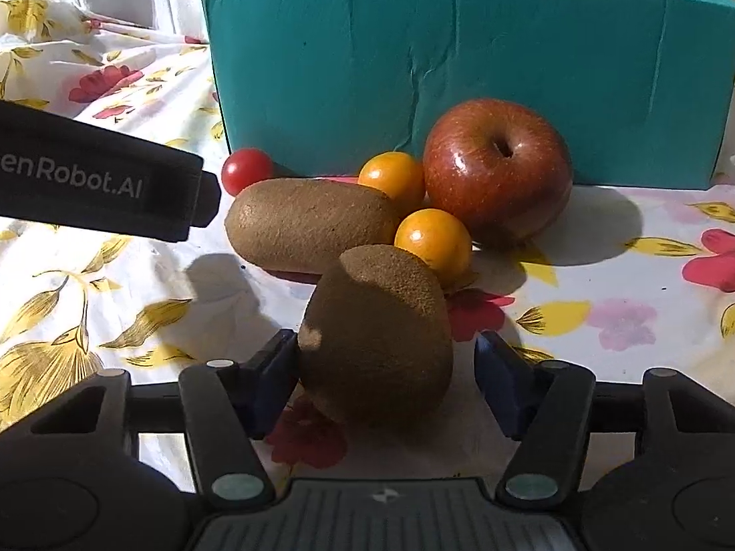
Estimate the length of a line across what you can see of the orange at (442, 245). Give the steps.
Actual span ≈ 3.1 cm
Edge pixels: (407, 216), (467, 267)
Span in pixels = √((467 − 407)² + (267 − 216)²) = 79 px
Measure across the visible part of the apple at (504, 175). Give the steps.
Actual span ≈ 6.5 cm
Edge pixels: (437, 121), (556, 216)
Span in pixels = √((556 − 437)² + (216 − 121)²) = 152 px
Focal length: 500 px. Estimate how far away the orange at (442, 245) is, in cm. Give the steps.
Distance = focal length × actual span ÷ span in pixels = 500 × 3.1 ÷ 79 = 19.6 cm
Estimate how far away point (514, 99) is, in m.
0.23
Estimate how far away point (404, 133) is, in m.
0.25
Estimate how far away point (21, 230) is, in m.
0.25
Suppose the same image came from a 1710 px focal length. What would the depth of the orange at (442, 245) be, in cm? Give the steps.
Distance = focal length × actual span ÷ span in pixels = 1710 × 3.1 ÷ 79 = 67.1 cm
